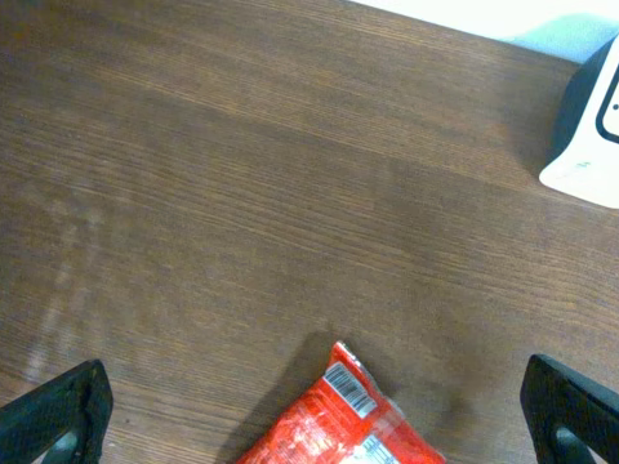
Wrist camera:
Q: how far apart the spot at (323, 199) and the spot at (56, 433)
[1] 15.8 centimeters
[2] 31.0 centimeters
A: 2
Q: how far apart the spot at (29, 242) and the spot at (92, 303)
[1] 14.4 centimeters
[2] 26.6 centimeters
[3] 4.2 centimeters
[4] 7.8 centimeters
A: 4
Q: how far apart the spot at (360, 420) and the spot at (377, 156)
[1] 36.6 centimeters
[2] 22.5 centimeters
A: 2
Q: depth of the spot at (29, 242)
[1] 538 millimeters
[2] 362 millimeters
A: 2
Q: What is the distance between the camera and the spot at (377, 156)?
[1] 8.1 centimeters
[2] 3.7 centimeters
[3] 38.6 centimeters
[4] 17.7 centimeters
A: 3
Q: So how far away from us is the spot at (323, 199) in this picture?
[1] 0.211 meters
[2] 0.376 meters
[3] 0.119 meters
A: 2
